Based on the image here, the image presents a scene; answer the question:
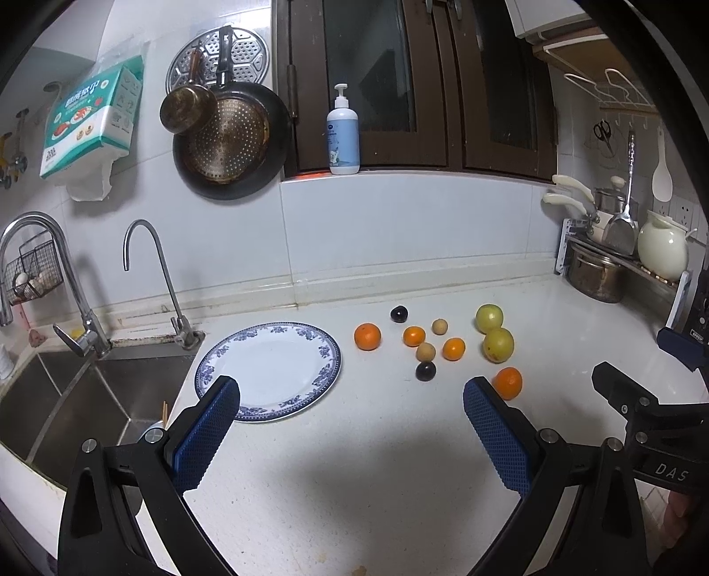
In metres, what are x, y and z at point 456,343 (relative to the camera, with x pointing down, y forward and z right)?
(0.059, 0.361, 0.149)

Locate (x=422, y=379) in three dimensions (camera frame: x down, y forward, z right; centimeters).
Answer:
(10.1, 33.6, 9.2)

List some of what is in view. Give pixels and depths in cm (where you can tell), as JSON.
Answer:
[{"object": "steel sink", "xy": [67, 399]}, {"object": "pan", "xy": [226, 142], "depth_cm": 36.2}, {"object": "empty blue-rimmed white plate", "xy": [266, 370], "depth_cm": 37.0}]

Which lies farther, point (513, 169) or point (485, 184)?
point (513, 169)

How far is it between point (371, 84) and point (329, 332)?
0.523m

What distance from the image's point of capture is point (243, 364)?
1.256 feet

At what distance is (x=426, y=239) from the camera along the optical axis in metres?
0.544

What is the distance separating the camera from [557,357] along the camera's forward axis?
336 millimetres

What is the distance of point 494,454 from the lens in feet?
0.238

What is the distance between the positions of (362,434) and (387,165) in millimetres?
511

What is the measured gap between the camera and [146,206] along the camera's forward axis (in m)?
0.413

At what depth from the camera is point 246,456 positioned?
0.245 m

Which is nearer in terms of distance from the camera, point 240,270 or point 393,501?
point 393,501

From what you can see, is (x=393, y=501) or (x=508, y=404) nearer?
(x=393, y=501)

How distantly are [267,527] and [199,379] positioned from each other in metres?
0.236

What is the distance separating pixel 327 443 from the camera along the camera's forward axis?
0.863ft

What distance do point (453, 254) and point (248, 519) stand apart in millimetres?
592

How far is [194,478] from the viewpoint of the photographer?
6.1 cm
